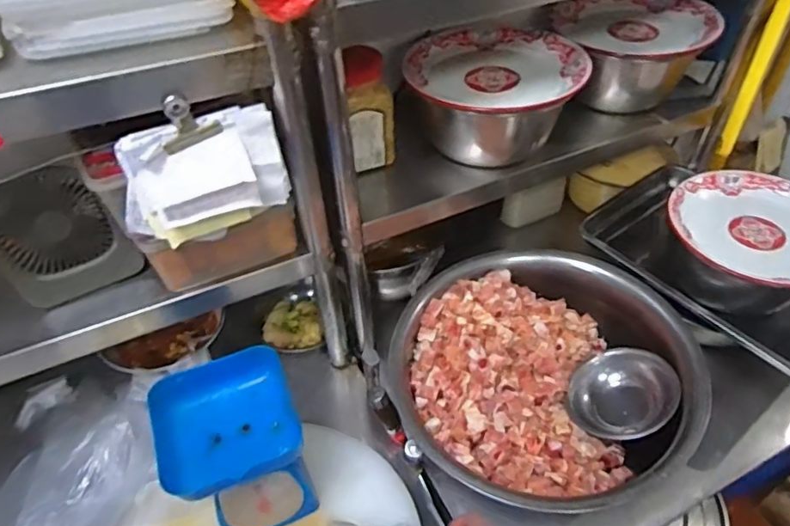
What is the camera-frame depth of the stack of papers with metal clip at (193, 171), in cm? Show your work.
Edge pixels: (124, 211), (286, 168)
True size across the line of sight ≈ 18.1 cm
Size in pixels = √((286 − 124)² + (211 − 168)²) = 168 px
Focal length ≈ 540 px
Depth = focal length × true size / size in pixels = 540 × 18.1 / 168 = 58.2 cm
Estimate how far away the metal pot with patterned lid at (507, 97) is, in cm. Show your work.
Edge pixels: (401, 70), (592, 70)
True size across the line of sight ≈ 31.8 cm
Size in pixels = 592 − 401 = 191 px
Depth = focal length × true size / size in pixels = 540 × 31.8 / 191 = 89.9 cm
